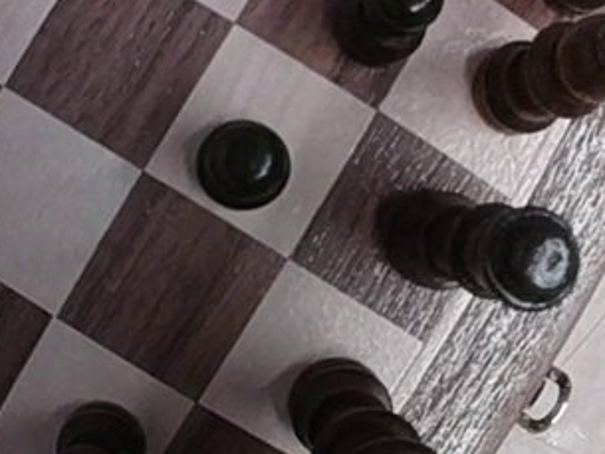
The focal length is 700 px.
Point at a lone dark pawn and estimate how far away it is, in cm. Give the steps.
Location: (242, 163)
Opposite edges: (210, 132), (274, 197)
Size in pixels = sqrt((274 - 210)^2 + (197 - 132)^2) = 91 px
Physical size: about 1.5 cm
Depth = focal length * physical size / size in pixels = 700 * 1.5 / 91 = 11.5 cm
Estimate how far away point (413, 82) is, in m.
0.120
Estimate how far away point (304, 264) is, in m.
0.122
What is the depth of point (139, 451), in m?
0.122
